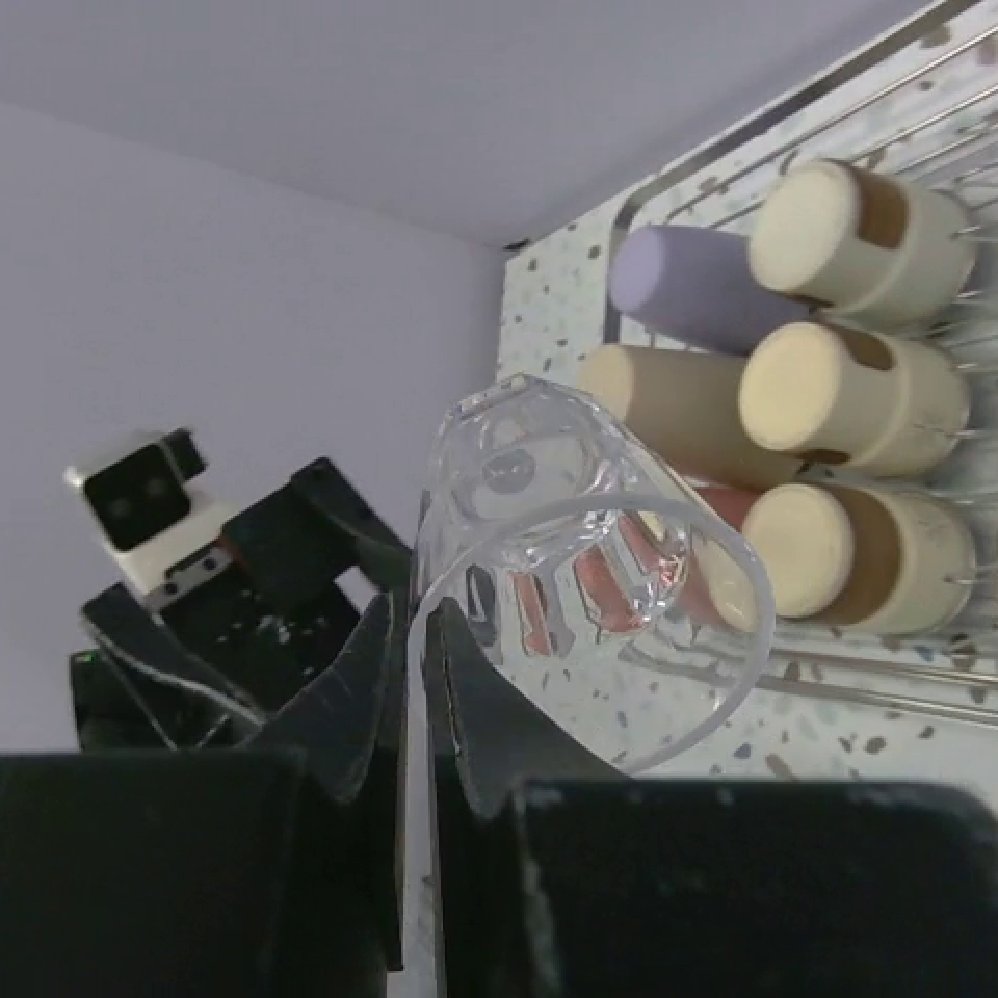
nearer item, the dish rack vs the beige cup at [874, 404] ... beige cup
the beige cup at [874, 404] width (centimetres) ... 6.4
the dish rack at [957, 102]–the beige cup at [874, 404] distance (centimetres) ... 21.5
